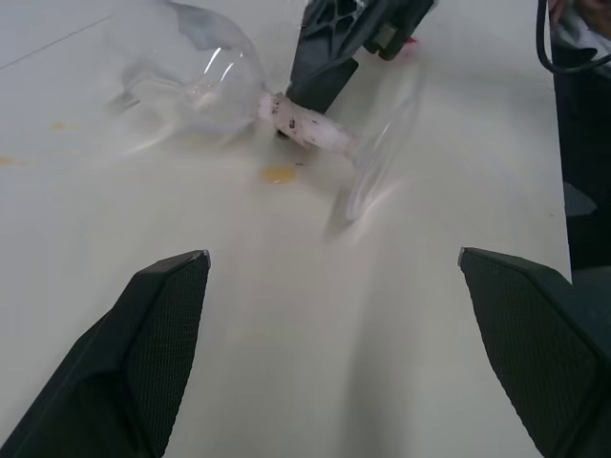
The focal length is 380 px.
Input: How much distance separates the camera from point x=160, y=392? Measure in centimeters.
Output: It's roughly 6.9 cm from the lens.
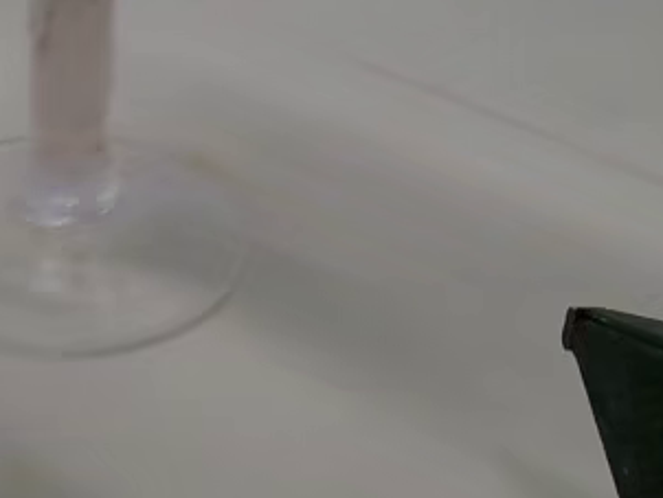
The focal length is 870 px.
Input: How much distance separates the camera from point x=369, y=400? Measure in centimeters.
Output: It's roughly 14.2 cm from the lens.
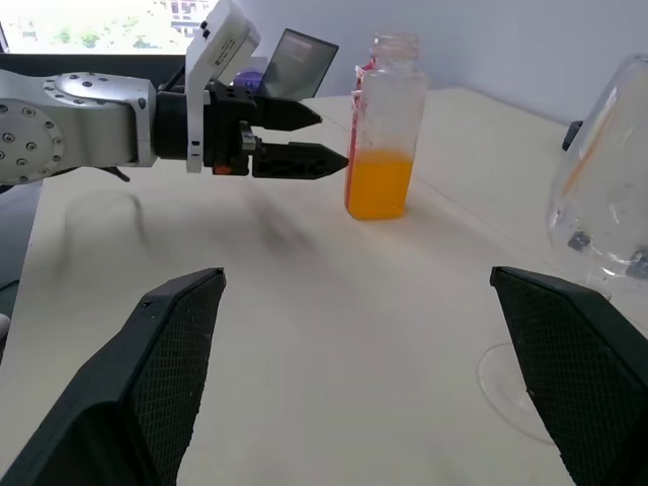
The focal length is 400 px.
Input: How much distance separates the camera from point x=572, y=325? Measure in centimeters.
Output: It's roughly 7.2 cm from the lens.
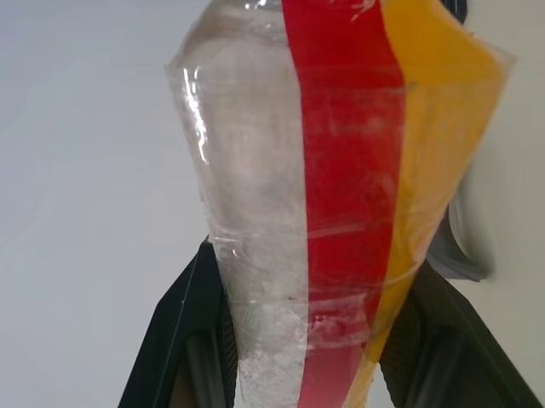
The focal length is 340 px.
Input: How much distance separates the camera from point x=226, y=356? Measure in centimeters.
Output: It's roughly 6.9 cm from the lens.
